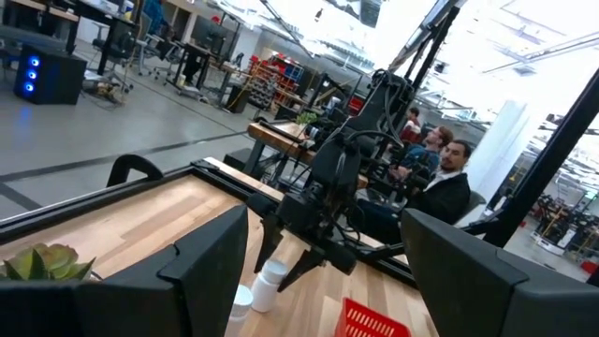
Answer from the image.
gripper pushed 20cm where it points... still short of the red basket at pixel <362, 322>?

Yes

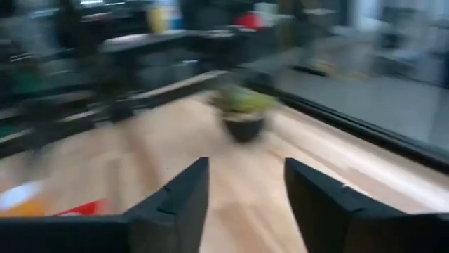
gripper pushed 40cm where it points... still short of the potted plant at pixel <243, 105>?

No

